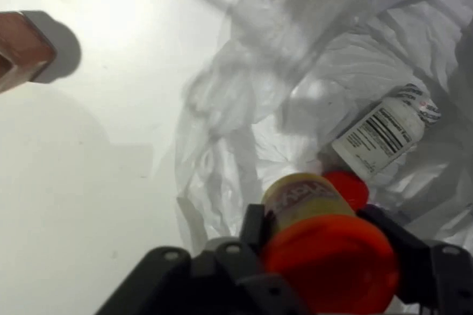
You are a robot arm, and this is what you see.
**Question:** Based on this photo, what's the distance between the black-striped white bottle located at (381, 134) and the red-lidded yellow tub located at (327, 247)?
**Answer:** That's roughly 22.3cm.

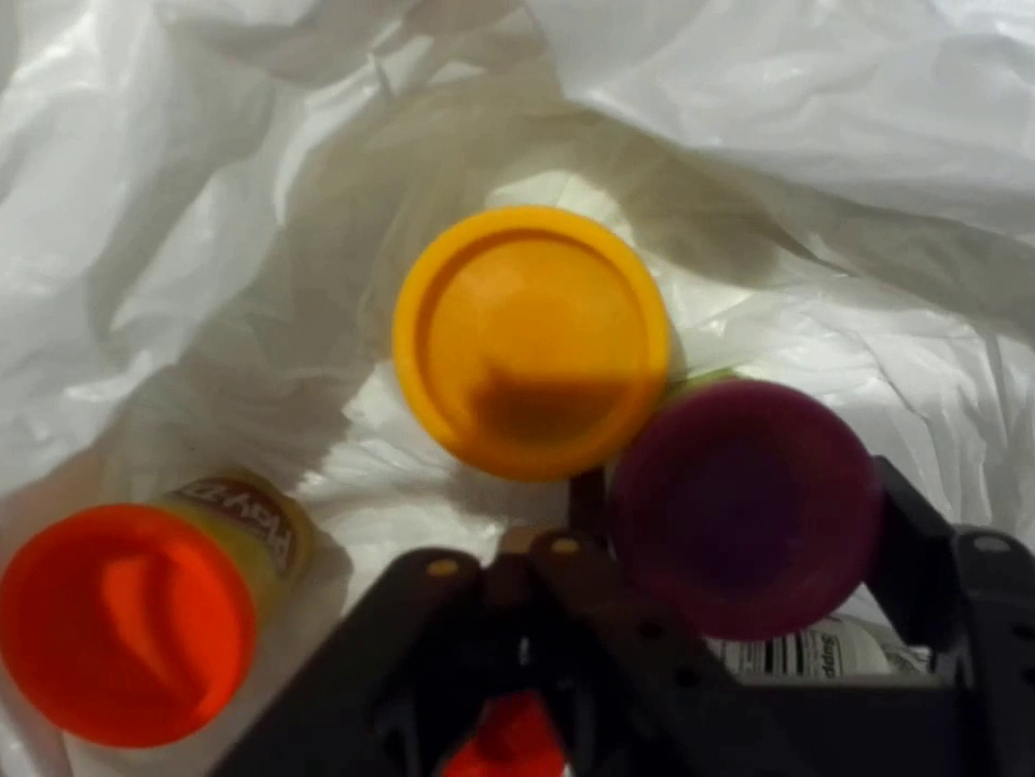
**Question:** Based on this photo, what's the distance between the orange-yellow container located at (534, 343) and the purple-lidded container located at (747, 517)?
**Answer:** That's roughly 5.1cm.

